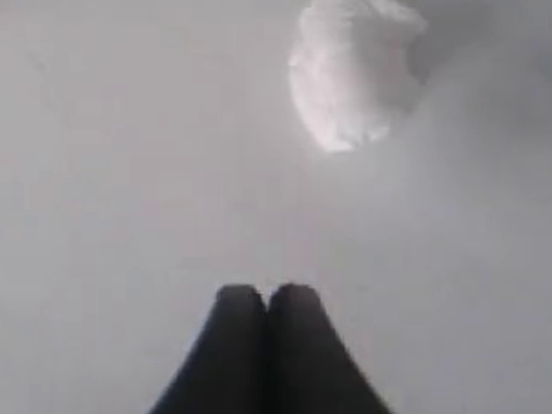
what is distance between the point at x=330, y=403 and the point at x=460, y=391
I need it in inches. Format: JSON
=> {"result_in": 2.8}
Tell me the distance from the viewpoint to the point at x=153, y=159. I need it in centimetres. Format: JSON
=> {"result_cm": 17.0}
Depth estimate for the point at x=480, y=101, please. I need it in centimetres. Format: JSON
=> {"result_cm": 16.5}
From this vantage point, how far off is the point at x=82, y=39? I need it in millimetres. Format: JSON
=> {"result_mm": 176}
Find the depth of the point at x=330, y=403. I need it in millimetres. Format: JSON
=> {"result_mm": 88}
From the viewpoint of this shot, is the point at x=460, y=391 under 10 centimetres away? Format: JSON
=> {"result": false}
